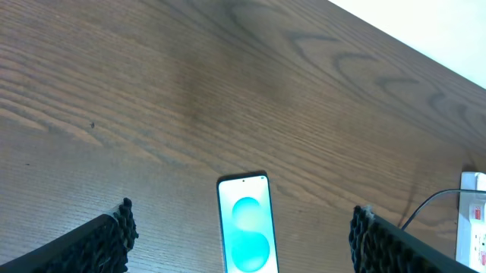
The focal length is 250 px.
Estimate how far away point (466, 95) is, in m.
0.541
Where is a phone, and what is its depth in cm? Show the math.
Position in the image: (244, 188)
Edges: (221, 226), (272, 221)
Size in pixels = sqrt((272 - 221)**2 + (226 - 221)**2) = 51 px
Physical size ~ 7.3 cm
Depth = focal length * physical size / size in pixels = 250 * 7.3 / 51 = 35.8 cm
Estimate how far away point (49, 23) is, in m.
0.291
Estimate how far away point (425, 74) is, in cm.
50.3
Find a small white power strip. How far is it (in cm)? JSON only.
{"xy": [471, 221], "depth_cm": 46.1}
